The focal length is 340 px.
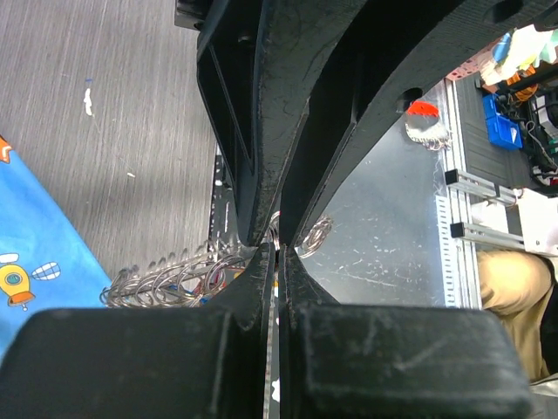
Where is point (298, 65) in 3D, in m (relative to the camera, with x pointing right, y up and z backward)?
(0.005, 0.037, -0.086)

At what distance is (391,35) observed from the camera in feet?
0.31

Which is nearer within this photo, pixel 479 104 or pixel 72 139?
pixel 72 139

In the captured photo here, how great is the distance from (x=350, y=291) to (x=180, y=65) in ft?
1.30

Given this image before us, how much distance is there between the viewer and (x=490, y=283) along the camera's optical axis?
2.321ft

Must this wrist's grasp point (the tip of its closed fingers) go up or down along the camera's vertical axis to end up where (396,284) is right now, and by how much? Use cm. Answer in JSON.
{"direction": "down", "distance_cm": 10.5}

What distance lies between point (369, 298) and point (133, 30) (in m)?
0.49

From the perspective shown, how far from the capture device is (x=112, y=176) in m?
0.37

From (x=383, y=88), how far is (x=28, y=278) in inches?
13.38

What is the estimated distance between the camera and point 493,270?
72.1 cm

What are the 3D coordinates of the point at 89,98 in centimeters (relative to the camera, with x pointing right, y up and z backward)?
(-21.0, 12.5, -37.5)

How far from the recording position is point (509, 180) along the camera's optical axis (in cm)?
268.7

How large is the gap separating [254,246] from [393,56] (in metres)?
0.09

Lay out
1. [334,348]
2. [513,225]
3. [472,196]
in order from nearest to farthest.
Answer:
1. [334,348]
2. [472,196]
3. [513,225]

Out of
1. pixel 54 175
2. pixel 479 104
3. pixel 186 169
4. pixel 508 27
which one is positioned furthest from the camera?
pixel 479 104

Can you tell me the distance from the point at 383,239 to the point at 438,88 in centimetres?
43.1

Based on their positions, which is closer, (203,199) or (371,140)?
(371,140)

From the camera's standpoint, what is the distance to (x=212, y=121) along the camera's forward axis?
0.474ft

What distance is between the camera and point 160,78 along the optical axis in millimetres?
425

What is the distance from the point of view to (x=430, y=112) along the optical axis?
725mm

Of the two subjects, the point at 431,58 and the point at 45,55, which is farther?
the point at 45,55

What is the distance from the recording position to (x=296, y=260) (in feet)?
0.39

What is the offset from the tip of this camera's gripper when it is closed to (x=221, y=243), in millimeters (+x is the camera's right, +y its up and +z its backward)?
(-69, -24, -272)

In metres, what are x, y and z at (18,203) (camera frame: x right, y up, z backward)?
(-0.241, 0.007, -0.313)

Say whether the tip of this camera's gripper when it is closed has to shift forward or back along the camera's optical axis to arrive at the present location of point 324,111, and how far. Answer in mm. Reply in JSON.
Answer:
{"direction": "back", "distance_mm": 27}

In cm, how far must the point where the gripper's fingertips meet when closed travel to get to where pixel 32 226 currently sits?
28.2

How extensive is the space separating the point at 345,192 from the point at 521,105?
3407 millimetres
